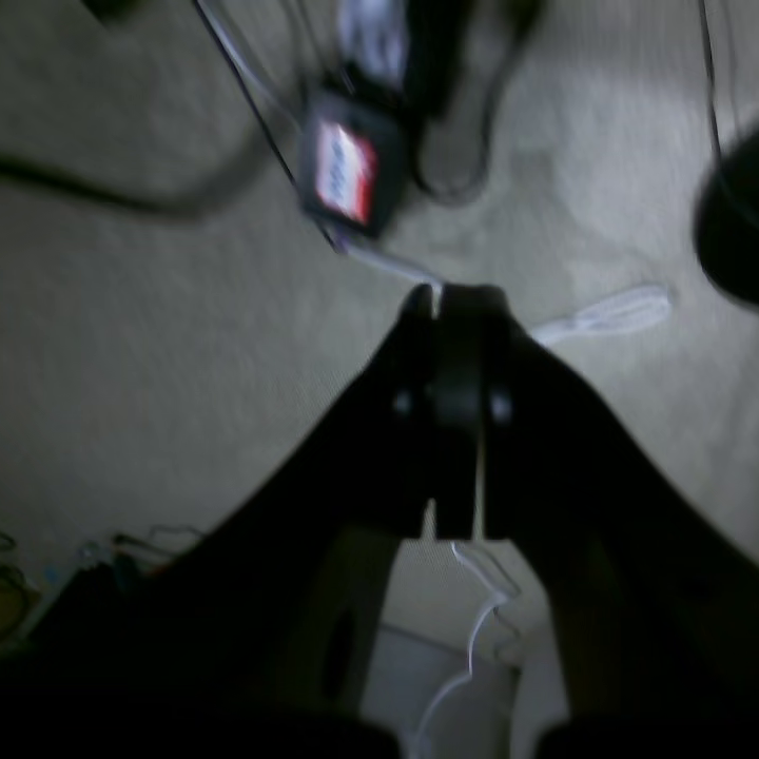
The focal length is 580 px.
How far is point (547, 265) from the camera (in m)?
0.682
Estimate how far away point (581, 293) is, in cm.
69.7
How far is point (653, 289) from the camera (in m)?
0.674
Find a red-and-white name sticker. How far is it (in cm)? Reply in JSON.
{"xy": [345, 170], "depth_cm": 57.1}
